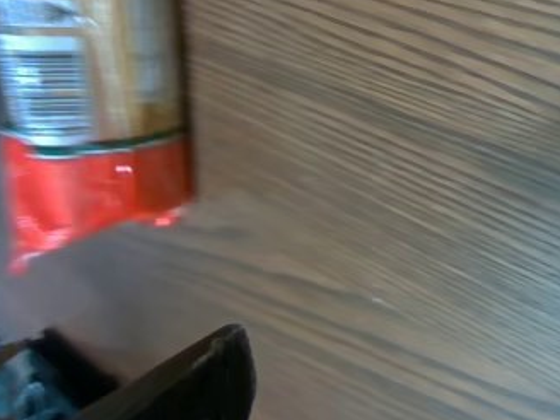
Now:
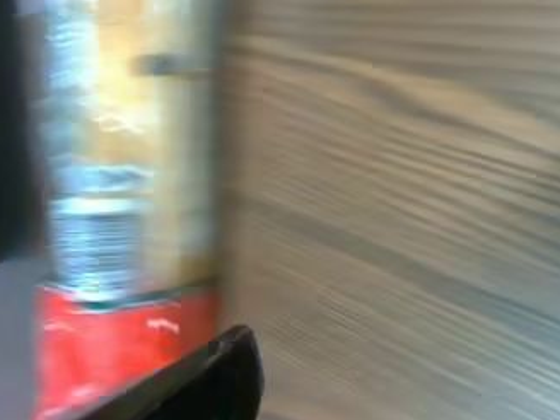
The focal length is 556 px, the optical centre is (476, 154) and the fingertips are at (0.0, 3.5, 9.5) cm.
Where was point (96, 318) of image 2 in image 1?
[56, 164]
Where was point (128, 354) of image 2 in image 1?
[96, 201]
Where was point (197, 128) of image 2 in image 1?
out of view
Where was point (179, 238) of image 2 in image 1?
[131, 84]
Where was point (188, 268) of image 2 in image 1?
[149, 118]
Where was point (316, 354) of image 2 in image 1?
[284, 204]
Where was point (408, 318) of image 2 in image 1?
[378, 166]
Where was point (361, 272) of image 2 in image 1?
[326, 118]
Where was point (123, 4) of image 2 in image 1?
out of view
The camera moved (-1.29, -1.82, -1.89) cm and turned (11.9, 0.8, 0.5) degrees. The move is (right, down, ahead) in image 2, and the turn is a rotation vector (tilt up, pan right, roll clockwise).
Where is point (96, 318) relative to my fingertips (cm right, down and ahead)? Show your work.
Same point in image 1: (56, 164)
Lens distortion: small
Without the rotation = (56, 164) rotated by (-11.9, -0.8, -0.5) degrees = (33, 286)
Disparity in x = 33 - 96 = -63 px
Pixels from centre = 33 - 476 = -443 px
Depth = (focal length * move right - pixels from centre * move ahead) / disparity = (556 * (-1.29) - (-443) * (-1.89)) / (-63) = (-717.24 - 837.27) / (-63) = -1554.51 / (-63) = 24.7 cm
Right of the camera ≈ -17.1 cm
Down from the camera ≈ 7.4 cm
From the fingertips = (right, down, depth) - fingertips = (-17.1, 7.4, 24.7) - (0.0, 3.5, 9.5) = (-17.1, 3.9, 15.2) cm
Would closing now pinch that exact spot? no
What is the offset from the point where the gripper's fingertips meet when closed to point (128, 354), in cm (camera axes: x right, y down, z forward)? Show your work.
Same point in image 1: (96, 201)
Lens distortion: small
Without the rotation = (96, 201) rotated by (-11.9, -0.8, -0.5) degrees = (69, 326)
Disparity in x = 69 - 128 = -59 px
Pixels from centre = 69 - 476 = -407 px
Depth = (focal length * move right - pixels from centre * move ahead) / disparity = (556 * (-1.29) - (-407) * (-1.89)) / (-59) = (-717.24 - 769.23) / (-59) = -1486.47 / (-59) = 25.2 cm
Right of the camera ≈ -15.9 cm
Down from the camera ≈ 9.2 cm
From the fingertips = (right, down, depth) - fingertips = (-15.9, 9.2, 25.2) - (0.0, 3.5, 9.5) = (-15.9, 5.7, 15.7) cm
Would closing now pinch that exact spot? no
